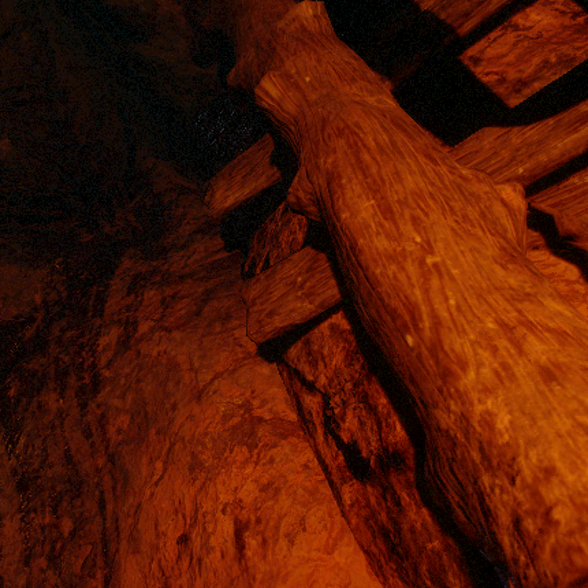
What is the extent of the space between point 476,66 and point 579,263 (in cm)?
95

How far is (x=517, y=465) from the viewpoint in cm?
57

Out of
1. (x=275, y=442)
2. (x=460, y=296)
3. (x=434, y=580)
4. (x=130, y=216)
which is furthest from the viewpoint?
(x=130, y=216)

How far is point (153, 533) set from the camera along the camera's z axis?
1500 mm

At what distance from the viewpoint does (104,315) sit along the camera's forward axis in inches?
92.7

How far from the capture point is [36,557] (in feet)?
5.97

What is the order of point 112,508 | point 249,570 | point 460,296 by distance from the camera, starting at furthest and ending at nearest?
point 112,508
point 249,570
point 460,296

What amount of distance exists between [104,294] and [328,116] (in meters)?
1.86

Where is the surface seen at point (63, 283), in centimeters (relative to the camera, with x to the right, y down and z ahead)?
(-146, -6, 267)

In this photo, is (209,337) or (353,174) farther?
(209,337)

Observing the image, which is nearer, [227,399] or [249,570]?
[249,570]

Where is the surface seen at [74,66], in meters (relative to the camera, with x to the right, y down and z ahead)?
(-1.41, -1.43, 2.85)

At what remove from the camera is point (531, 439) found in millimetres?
568

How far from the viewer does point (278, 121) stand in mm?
1329

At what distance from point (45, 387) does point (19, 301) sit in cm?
72

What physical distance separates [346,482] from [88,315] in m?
1.85

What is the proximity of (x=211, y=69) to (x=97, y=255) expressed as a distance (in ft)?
4.75

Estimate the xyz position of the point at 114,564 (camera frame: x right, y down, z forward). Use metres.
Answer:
(-0.71, 1.07, 1.58)

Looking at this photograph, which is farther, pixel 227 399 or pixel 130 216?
pixel 130 216

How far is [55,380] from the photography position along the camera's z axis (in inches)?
87.0

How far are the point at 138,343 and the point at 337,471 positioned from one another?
1242 millimetres

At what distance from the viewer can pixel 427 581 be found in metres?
0.98

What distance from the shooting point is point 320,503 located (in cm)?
124
